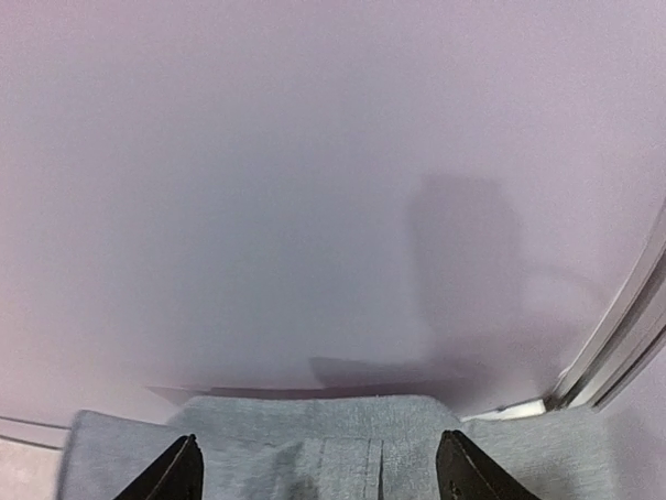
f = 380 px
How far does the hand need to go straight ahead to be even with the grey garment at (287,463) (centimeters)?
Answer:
About 2.9 centimeters.
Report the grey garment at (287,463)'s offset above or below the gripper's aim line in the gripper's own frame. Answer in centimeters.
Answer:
Down by 4.5 centimeters.
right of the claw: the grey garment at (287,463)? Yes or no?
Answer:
No.
